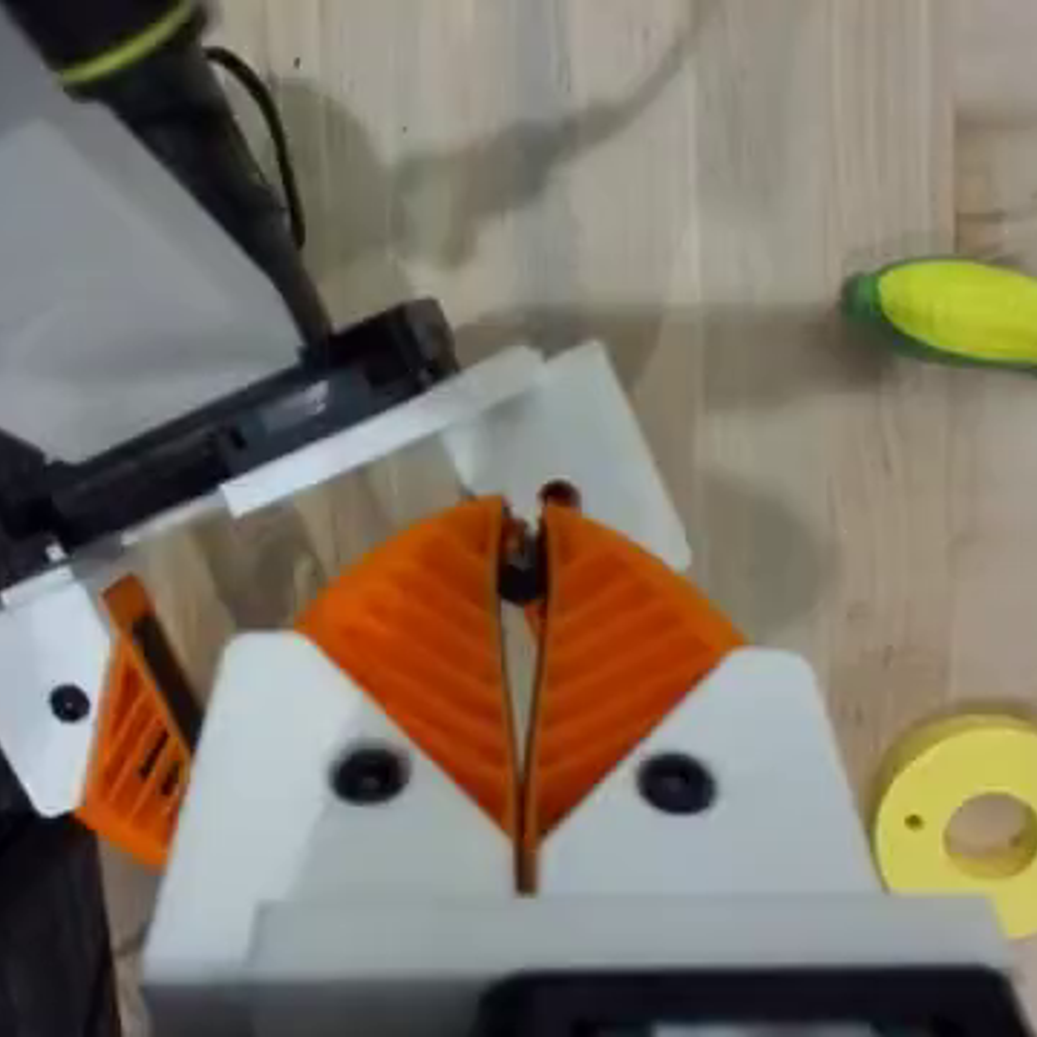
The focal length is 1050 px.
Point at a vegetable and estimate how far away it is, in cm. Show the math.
Position in the image: (975, 312)
Edge pixels: (966, 363), (982, 264)
Span in the image = √((982 - 966)² + (363 - 264)²) = 100 px
Real span ≈ 3.5 cm
Distance from the camera = focal length · real span / span in the image = 1050 · 3.5 / 100 = 36.8 cm
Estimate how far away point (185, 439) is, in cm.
22.5
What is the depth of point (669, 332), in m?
0.405
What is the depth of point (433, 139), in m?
0.401
